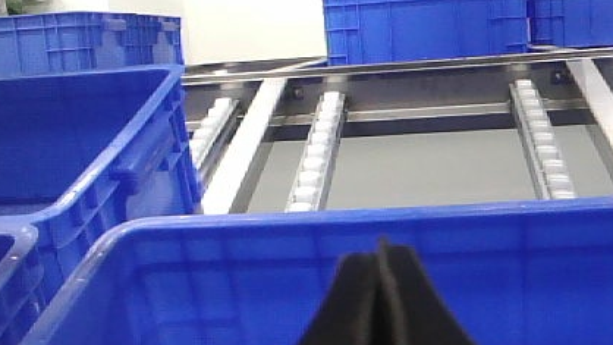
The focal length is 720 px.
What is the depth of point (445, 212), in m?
0.468
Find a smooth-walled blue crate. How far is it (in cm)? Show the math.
Pixel: (458, 19)
Endpoints: (326, 30), (524, 14)
Size in the image = √((524 − 326)² + (30 − 14)²) = 199 px
Physical size ≈ 39.0 cm
Depth = focal length × physical size / size in the image = 720 × 39.0 / 199 = 141.1 cm
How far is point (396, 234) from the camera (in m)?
0.472
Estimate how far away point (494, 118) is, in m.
1.084
